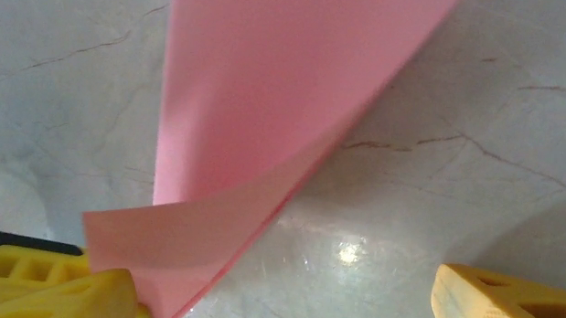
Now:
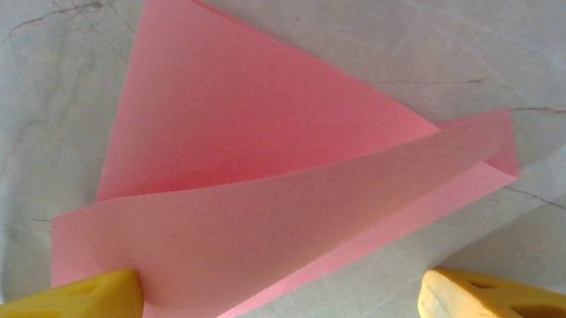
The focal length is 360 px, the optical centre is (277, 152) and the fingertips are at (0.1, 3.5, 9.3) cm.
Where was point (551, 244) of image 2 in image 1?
out of view
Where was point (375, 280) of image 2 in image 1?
[392, 258]
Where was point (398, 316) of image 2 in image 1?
[412, 300]
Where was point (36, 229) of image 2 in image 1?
[127, 177]
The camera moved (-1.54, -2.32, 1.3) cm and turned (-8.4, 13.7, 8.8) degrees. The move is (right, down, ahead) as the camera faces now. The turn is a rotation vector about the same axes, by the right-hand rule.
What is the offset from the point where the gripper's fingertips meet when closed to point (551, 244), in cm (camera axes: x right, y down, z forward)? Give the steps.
Same point in image 1: out of view, so can't triangulate
Estimated depth ≈ 7.8 cm
Right of the camera = (x − centre x) × depth / focal length = (551 − 277) × 7.8 / 360 = 5.9 cm
Down from the camera = (y − centre y) × depth / focal length = (244 − 152) × 7.8 / 360 = 2.0 cm
From the fingertips = (right, down, depth) − fingertips = (5.9, 2.0, 7.8) − (0.1, 3.5, 9.3) = (5.8, -1.5, -1.5) cm
Between the fingers? no
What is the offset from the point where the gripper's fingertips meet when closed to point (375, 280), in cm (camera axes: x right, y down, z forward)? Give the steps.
Same point in image 1: (392, 258)
Lens distortion: small
With the camera's turn undone = (392, 258) rotated by (8.4, -13.7, -8.8) degrees = (310, 188)
Shift in y = 188 − 280 = -92 px
Pixels from centre = 188 − 152 = 36 px
Depth = (focal length × move down − pixels from centre × move ahead) / shift = (360 × (-2.32) − 36 × 1.3) / (-92) = (-835.2 − 46.8) / (-92) = -882 / (-92) = 9.6 cm
Right of the camera = (x − centre x) × depth / focal length = (375 − 277) × 9.6 / 360 = 2.6 cm
Down from the camera = (y − centre y) × depth / focal length = (280 − 152) × 9.6 / 360 = 3.4 cm
From the fingertips = (right, down, depth) − fingertips = (2.6, 3.4, 9.6) − (0.1, 3.5, 9.3) = (2.5, -0.1, 0.3) cm
Between the fingers? maybe
